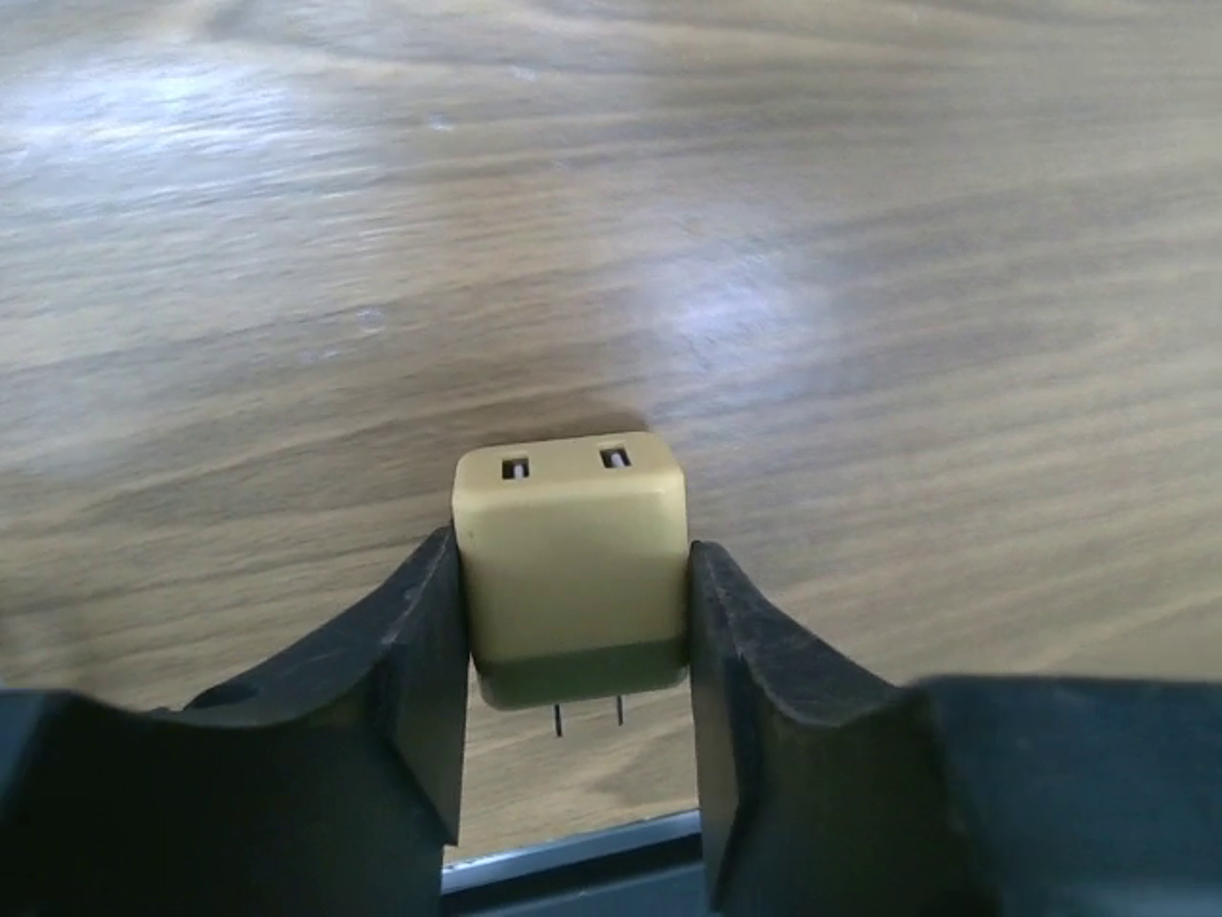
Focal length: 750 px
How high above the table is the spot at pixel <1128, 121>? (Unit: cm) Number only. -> 0.0
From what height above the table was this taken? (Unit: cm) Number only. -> 13.7
